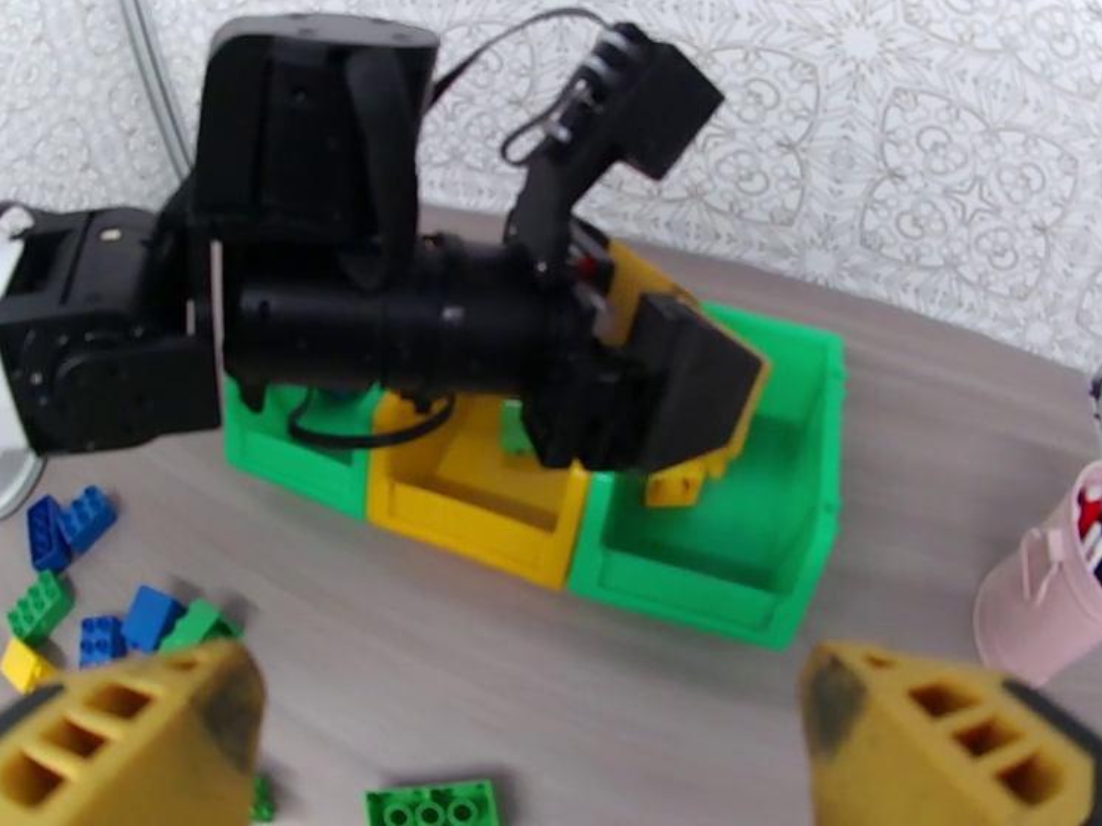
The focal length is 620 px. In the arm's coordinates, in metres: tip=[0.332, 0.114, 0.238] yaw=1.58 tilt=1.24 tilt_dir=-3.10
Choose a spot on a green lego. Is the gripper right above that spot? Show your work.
Green lego: at (455, 803)
Spot straight below the gripper: (584, 795)
Gap right in the image ≈ -0.061 m
Gap up in the image ≈ -0.005 m
Image right, in the arm's axes = (cos(yaw), sin(yaw)) = (cos(1.58), sin(1.58)) = (-0.009, 1.000)
Image up, in the arm's axes = (-sin(yaw), cos(yaw)) = (-1.000, -0.009)
Move = gap right × image right + gap up × image up = -0.061 × (-0.009, 1.000) + (-0.005) × (-1.000, -0.009) = (0.006, -0.061) m
Target = tip + move = (0.332, 0.114) + (0.006, -0.061) = (0.338, 0.053) m
Length of the move = √(0.006² + (-0.061)²) = 0.061 m
Lined up (within 0.02 m)? 0.061 ≥ 0.02, so no
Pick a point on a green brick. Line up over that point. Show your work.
Green brick: at (201, 624)
Spot straight below the gripper: (584, 795)
Gap right in the image ≈ -0.215 m
Gap up in the image ≈ 0.078 m
Image right, in the arm's axes = (cos(yaw), sin(yaw)) = (cos(1.58), sin(1.58)) = (-0.009, 1.000)
Image up, in the arm's axes = (-sin(yaw), cos(yaw)) = (-1.000, -0.009)
Move = gap right × image right + gap up × image up = -0.215 × (-0.009, 1.000) + 0.078 × (-1.000, -0.009) = (-0.076, -0.216) m
Target = tip + move = (0.332, 0.114) + (-0.076, -0.216) = (0.256, -0.102) m
Length of the move = √((-0.076)² + (-0.216)²) = 0.229 m
Lined up before the move (within 0.02 m)? 0.229 ≥ 0.02, so no
